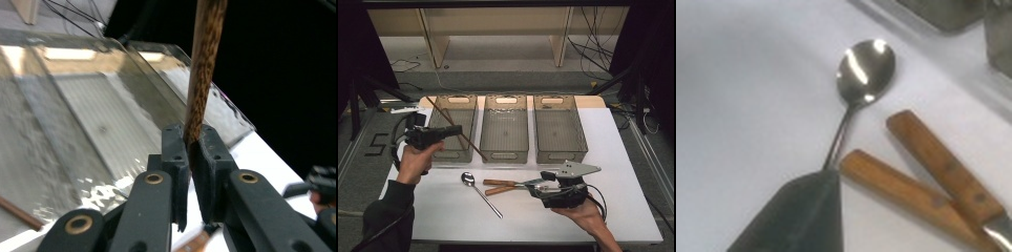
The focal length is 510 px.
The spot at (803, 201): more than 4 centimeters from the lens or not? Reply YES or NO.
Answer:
YES
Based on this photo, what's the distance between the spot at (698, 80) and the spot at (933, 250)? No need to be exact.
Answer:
Roughly 22 centimeters in a straight line.
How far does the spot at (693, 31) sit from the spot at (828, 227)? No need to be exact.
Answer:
~36 centimeters
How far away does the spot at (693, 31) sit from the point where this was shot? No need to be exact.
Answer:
43 centimeters.
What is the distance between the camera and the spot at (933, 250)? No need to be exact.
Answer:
Somewhere near 22 centimeters.
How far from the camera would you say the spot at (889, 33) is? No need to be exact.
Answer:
The depth is 36 centimeters.
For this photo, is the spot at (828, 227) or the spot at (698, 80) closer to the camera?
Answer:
Looks like the spot at (828, 227).
